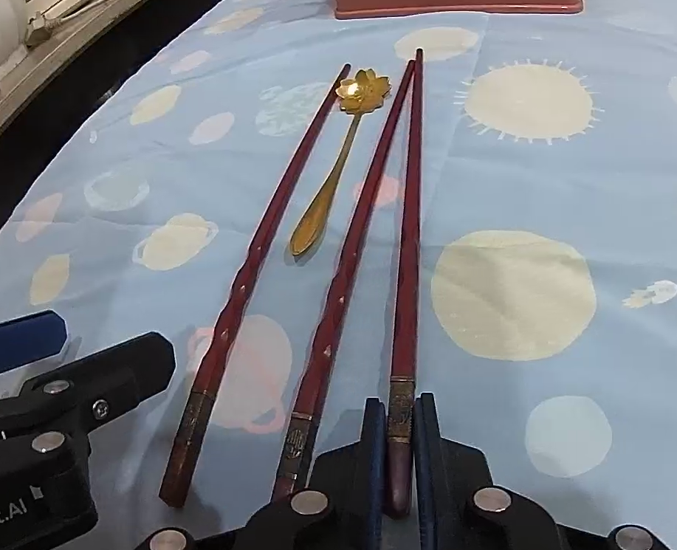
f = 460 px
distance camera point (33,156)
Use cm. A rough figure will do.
55 centimeters.
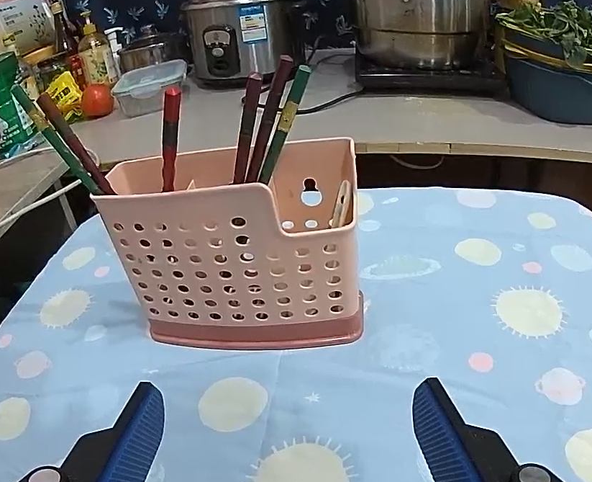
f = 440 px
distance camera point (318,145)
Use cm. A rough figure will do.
32 centimeters.
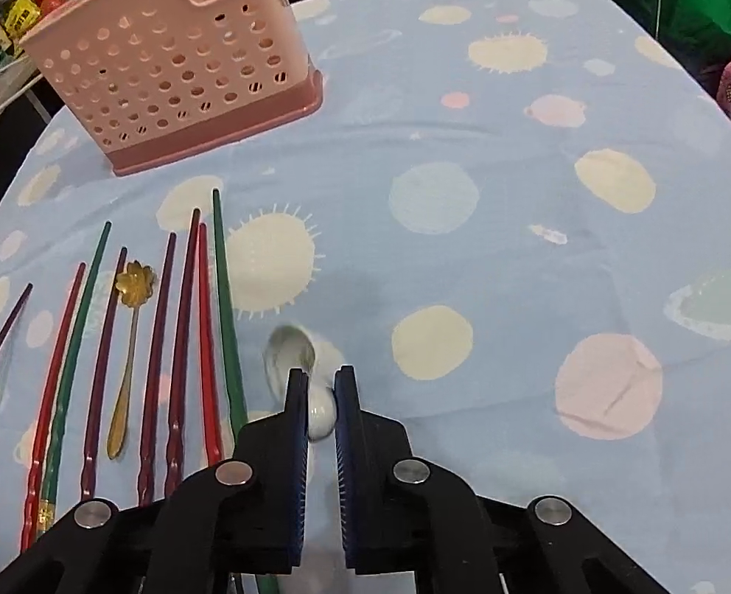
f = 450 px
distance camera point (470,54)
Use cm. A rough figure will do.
30 centimeters.
